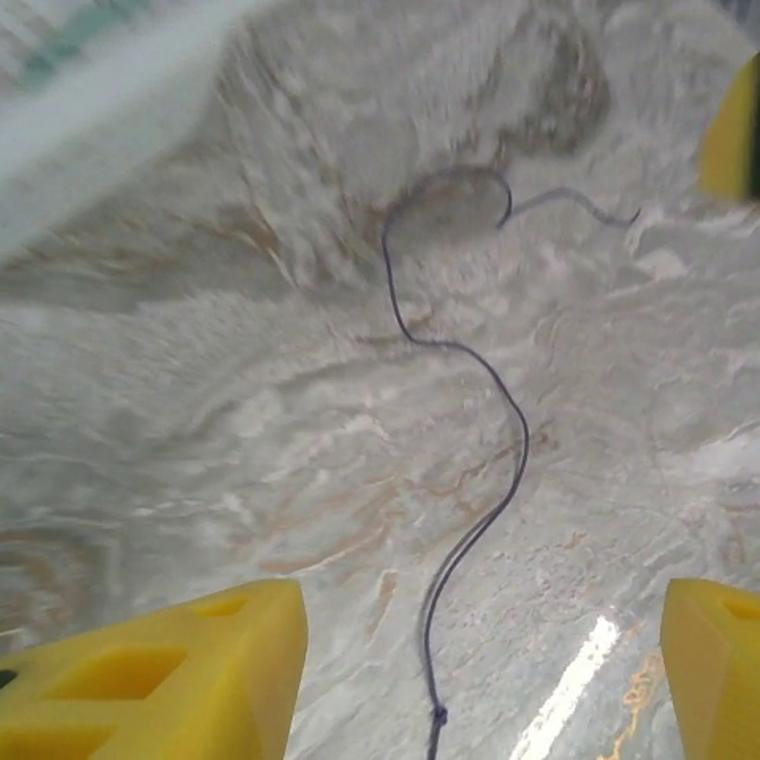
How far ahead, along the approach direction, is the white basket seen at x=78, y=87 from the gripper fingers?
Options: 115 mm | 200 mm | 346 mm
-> 115 mm
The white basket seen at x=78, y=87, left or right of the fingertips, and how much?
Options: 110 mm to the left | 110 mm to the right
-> 110 mm to the left
